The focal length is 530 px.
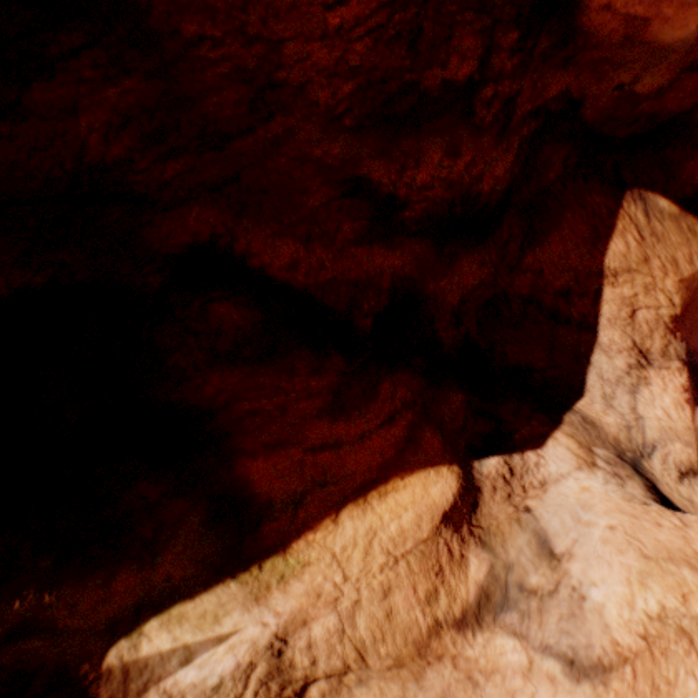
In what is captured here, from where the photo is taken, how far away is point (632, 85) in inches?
154

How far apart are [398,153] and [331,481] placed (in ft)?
7.42

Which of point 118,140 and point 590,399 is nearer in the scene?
point 118,140

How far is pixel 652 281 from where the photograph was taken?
397cm

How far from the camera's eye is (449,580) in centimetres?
298

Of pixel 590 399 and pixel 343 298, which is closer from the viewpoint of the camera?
pixel 343 298

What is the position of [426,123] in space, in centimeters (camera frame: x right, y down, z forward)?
(56, -162, 370)

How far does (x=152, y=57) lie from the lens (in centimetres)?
316

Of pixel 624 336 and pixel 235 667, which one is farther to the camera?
pixel 624 336

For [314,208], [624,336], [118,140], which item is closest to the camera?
[118,140]

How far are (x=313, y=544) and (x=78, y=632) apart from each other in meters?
1.05

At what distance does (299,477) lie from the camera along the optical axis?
298 cm

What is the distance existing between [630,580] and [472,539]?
895 millimetres

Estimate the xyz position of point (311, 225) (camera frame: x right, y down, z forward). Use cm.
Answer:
(-23, -82, 355)

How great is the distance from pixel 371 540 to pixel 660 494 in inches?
82.2

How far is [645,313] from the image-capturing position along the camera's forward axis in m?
3.95

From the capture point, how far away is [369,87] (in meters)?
3.49

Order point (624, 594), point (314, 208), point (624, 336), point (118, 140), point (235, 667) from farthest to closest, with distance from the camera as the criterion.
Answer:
point (624, 336) → point (314, 208) → point (118, 140) → point (624, 594) → point (235, 667)

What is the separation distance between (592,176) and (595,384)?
1.78 metres

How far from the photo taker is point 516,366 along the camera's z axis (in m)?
3.88

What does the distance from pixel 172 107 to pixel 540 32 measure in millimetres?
2667

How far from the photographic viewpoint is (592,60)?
3817mm

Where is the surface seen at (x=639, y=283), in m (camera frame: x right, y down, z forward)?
(2.33, -0.52, 3.98)
